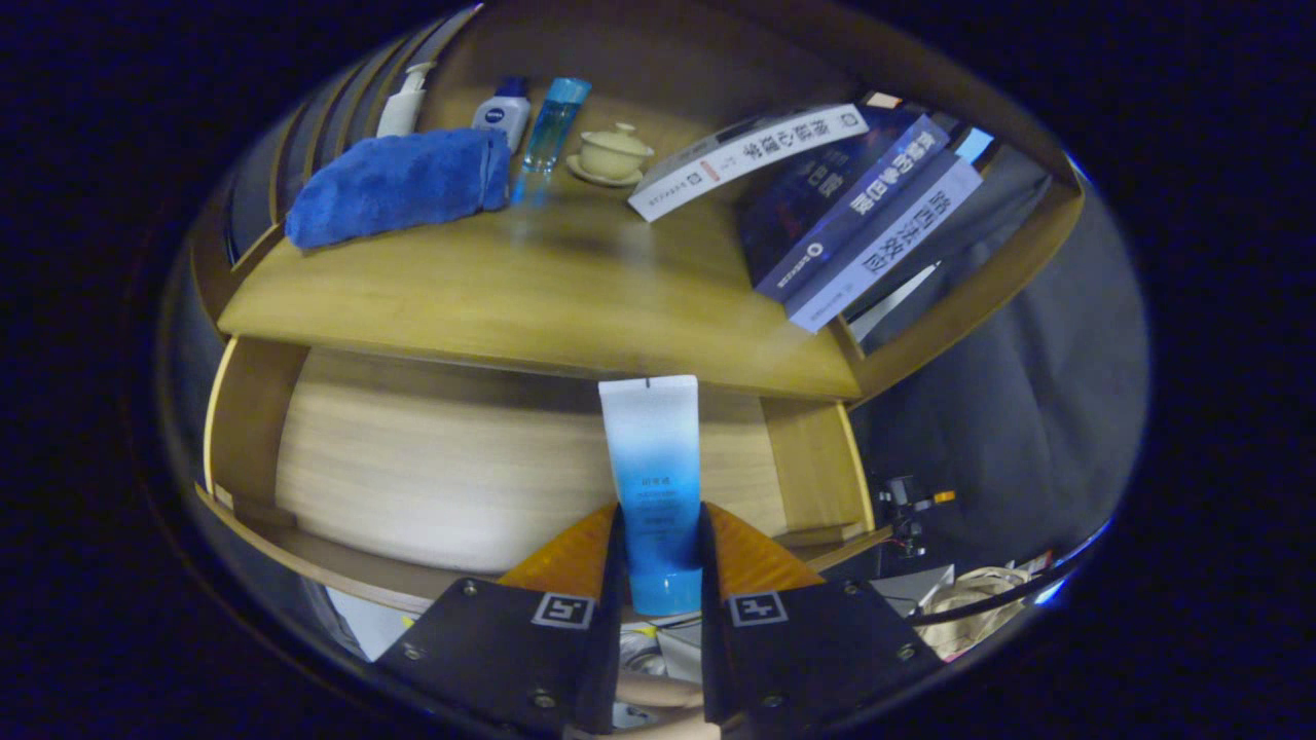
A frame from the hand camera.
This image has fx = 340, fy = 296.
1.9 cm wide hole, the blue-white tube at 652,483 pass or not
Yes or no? no
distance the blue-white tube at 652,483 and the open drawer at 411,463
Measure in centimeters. Looks like 20.9 cm.
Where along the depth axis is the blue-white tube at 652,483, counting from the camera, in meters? I'd estimate 0.124 m.
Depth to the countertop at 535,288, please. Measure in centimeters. About 19.6 cm.
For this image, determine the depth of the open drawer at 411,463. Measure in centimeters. It's 19.9 cm away.
